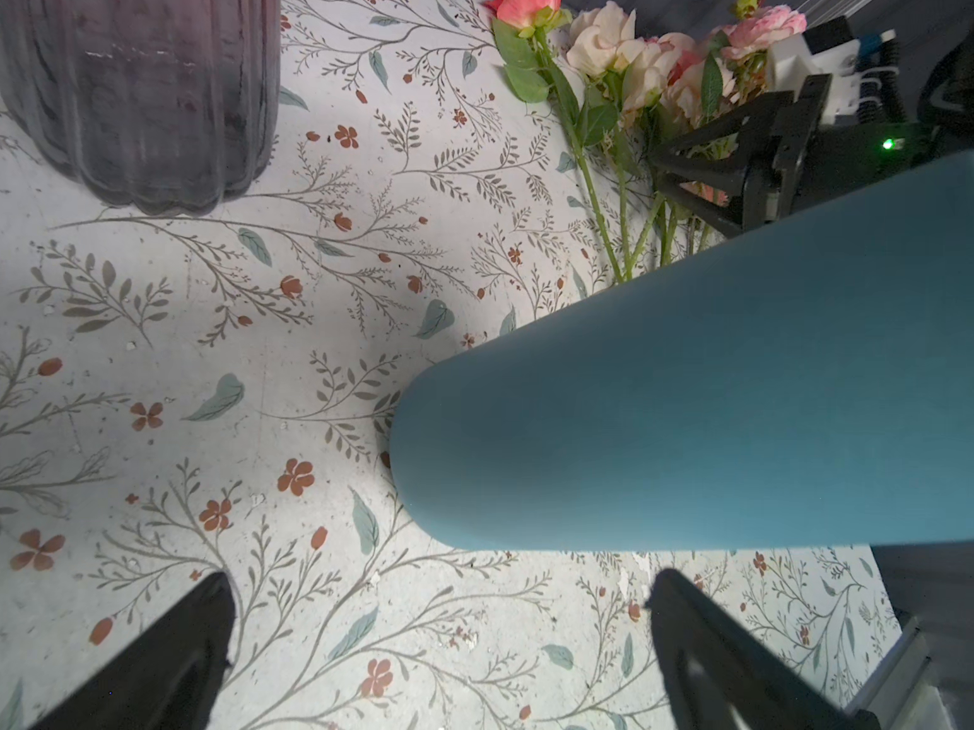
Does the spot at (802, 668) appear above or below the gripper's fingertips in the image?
Below.
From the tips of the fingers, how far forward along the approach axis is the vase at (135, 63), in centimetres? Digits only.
9.9
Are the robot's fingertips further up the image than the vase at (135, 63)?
Nope.
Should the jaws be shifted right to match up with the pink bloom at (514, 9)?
Yep.
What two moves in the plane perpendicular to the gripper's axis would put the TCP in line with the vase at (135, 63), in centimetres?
left by 9.9, up by 10.4
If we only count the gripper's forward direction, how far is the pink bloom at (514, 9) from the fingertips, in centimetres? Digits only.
40.8
